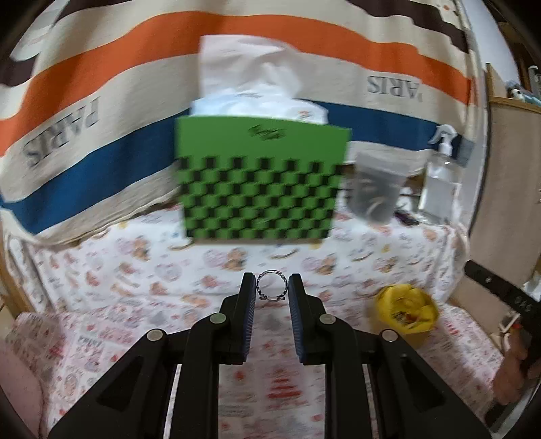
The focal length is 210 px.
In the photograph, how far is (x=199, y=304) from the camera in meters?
0.30

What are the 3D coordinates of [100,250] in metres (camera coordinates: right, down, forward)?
(-0.248, 0.037, 0.229)

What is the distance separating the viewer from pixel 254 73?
0.21 meters

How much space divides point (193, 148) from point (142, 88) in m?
0.11

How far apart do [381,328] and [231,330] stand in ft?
0.91

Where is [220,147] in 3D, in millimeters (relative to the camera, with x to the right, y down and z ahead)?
(-45, -73, 182)

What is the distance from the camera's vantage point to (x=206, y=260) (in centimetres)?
25.9

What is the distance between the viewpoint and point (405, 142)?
11.73 inches

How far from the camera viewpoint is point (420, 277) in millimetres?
350

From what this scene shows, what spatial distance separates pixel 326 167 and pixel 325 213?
5.4 centimetres

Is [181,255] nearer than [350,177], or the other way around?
[181,255]

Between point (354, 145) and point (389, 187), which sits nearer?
point (389, 187)

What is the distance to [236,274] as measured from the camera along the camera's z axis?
0.28 meters

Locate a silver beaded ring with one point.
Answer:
(271, 274)

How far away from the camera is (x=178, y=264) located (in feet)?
0.84

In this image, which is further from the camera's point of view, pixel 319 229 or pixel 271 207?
pixel 319 229

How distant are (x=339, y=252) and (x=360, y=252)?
0.04 metres

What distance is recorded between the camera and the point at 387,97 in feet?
0.88

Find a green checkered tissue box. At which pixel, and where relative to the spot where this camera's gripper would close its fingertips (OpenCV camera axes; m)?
(260,182), offset (-0.008, -0.077, 0.074)
